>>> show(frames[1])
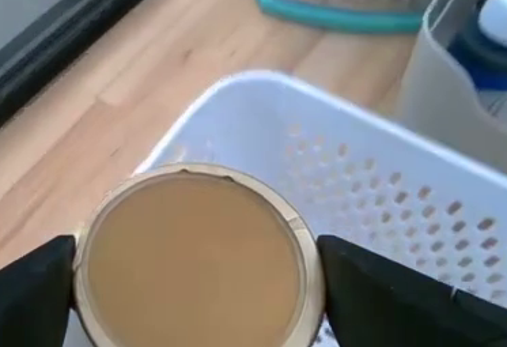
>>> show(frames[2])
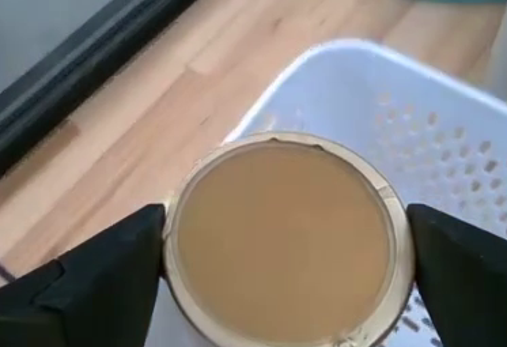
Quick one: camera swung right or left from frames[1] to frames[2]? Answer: left
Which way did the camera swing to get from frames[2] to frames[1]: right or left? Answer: right
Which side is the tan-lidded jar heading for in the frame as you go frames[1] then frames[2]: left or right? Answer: right
